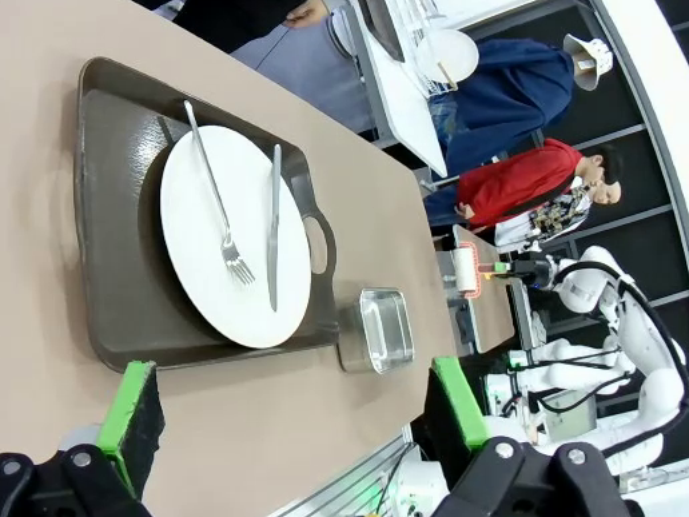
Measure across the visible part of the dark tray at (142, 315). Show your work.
Actual size ≈ 28.0 cm
Edges: (190, 96), (220, 360)
Size in pixels = sqrt((220 - 190)^2 + (360 - 96)^2) = 266 px
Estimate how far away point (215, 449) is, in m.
0.44
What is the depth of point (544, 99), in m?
1.72
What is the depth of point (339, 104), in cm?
322.0
